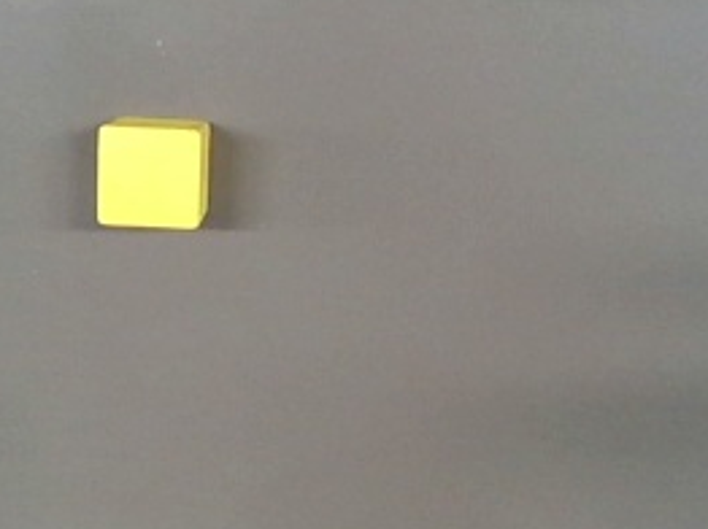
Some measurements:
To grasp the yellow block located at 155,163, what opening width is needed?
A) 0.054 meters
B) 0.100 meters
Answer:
A) 0.054 meters
